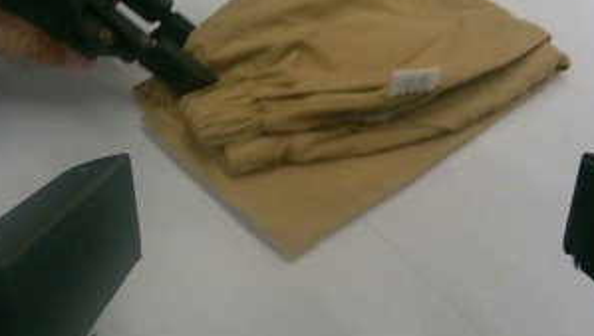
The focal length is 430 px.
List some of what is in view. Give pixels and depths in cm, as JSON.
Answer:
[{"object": "garment", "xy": [358, 84], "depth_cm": 23.0}]

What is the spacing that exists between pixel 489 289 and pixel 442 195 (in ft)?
0.168

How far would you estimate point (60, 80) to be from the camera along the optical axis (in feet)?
0.956

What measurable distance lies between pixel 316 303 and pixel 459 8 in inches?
8.32

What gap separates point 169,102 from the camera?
0.854 ft

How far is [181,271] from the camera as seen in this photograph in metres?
0.218

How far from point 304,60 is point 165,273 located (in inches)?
5.52

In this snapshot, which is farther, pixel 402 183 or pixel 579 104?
pixel 579 104

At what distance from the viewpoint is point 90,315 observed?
0.247 feet

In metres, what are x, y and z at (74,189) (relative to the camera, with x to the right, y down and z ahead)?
(-0.037, 0.004, 0.074)

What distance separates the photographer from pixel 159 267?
0.722 ft

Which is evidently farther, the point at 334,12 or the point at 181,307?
the point at 334,12

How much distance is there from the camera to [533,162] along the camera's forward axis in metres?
0.236

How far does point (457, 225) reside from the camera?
220 mm

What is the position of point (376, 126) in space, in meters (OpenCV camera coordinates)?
(0.045, -0.024, 0.242)

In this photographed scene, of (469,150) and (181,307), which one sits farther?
(469,150)

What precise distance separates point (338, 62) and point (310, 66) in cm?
1.9

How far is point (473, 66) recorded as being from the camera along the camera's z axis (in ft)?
0.772
